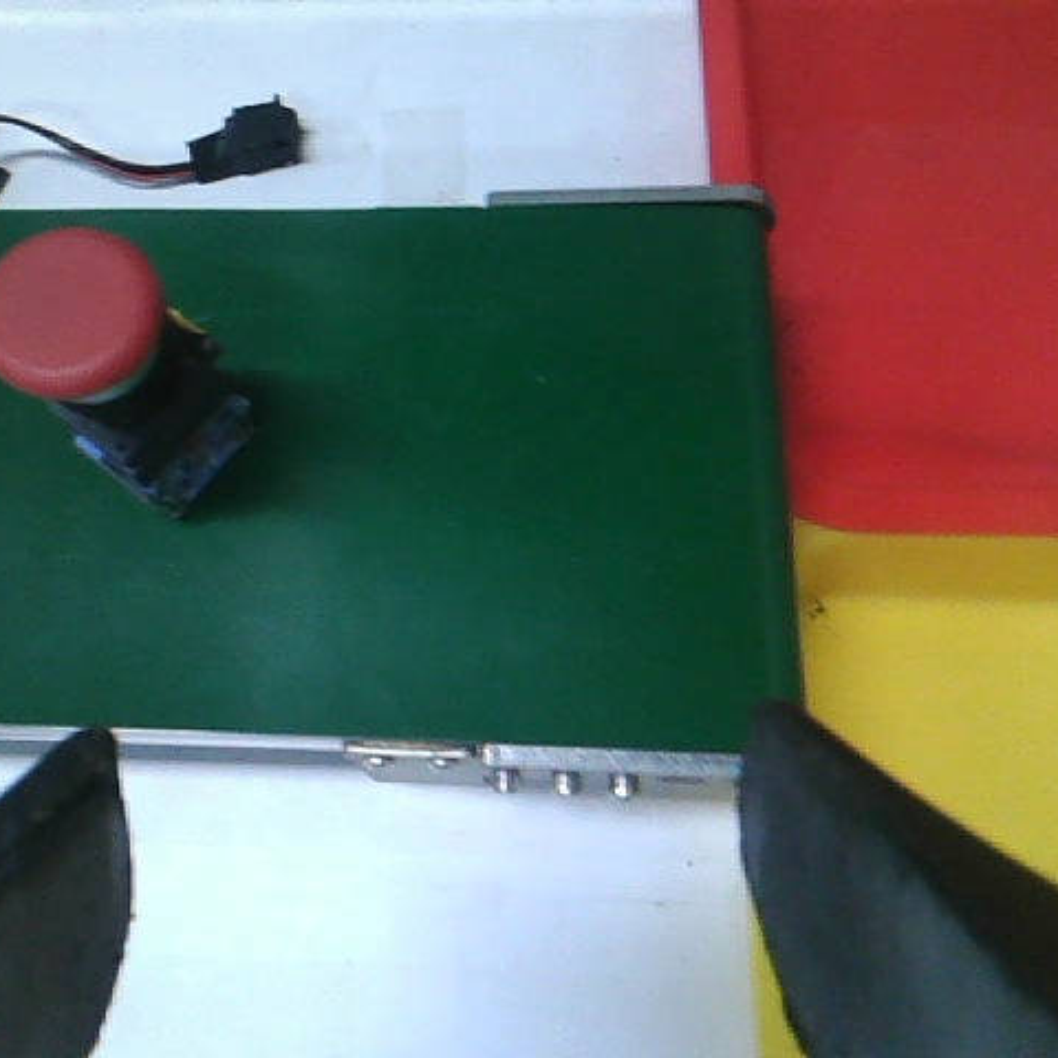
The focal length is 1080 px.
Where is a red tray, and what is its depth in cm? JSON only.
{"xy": [942, 144], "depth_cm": 38.0}
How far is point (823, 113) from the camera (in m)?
0.388
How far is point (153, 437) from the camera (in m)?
0.249
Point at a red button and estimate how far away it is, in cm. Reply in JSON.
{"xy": [69, 309], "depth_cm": 21.4}
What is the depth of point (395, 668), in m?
0.266
